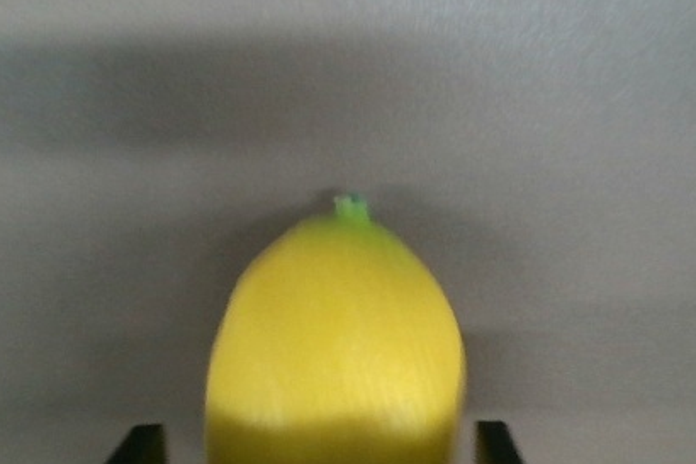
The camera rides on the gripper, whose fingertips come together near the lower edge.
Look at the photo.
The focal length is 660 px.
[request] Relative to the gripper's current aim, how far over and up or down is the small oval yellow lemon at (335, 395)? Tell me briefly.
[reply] Jog 0.5cm to the right and 2.1cm up.
